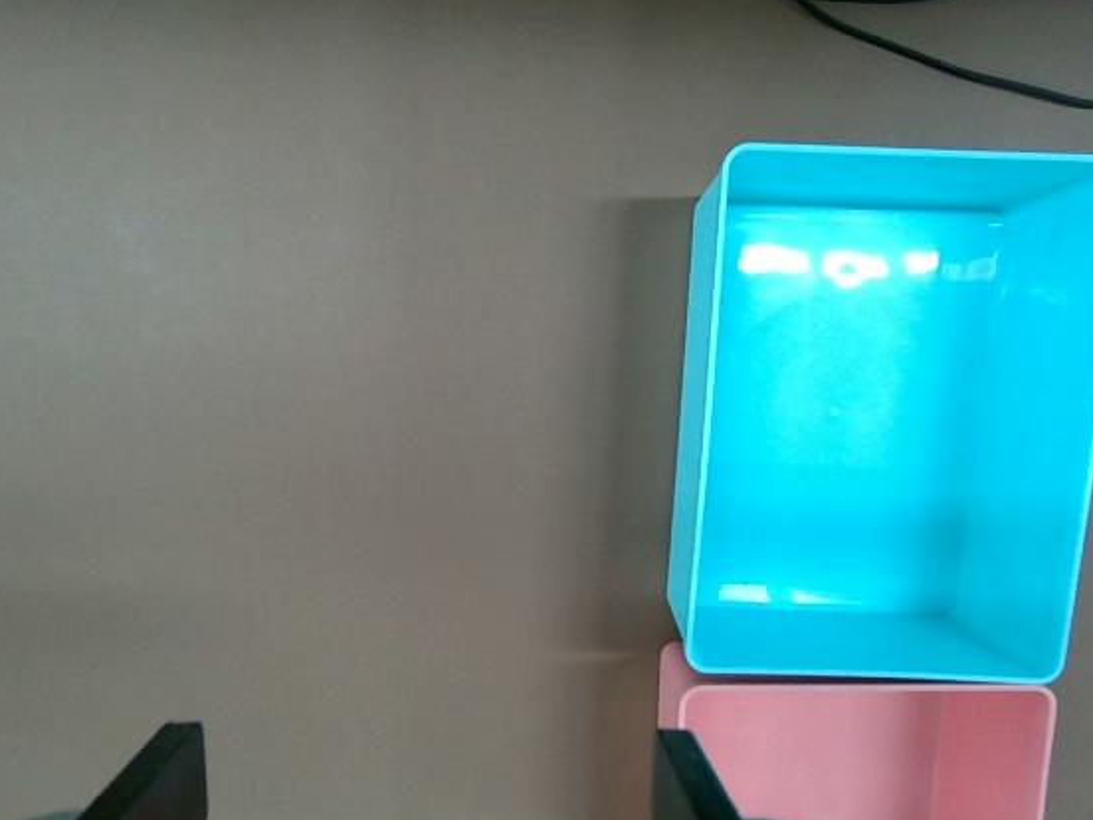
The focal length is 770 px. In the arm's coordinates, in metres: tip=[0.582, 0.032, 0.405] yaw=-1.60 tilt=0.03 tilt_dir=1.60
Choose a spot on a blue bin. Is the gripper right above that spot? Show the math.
Blue bin: pixel (697, 426)
Spot straight below the gripper: (480, 483)
Gap right in the picture ≈ 0.139 m
Gap up in the picture ≈ 0.044 m
Picture right, in the arm's axes = (cos(yaw), sin(yaw)) = (cos(-1.60), sin(-1.60)) = (-0.029, -1.000)
Picture up, in the arm's axes = (-sin(yaw), cos(yaw)) = (1.000, -0.029)
Move = gap right × picture right + gap up × picture up = 0.139 × (-0.029, -1.000) + 0.044 × (1.000, -0.029) = (0.040, -0.140) m
New position = tip + move = (0.582, 0.032) + (0.040, -0.140) = (0.622, -0.108) m
Distance to move = √(0.040² + (-0.140)²) = 0.146 m
Lined up (within 0.02 m)? 0.146 ≥ 0.02, so no
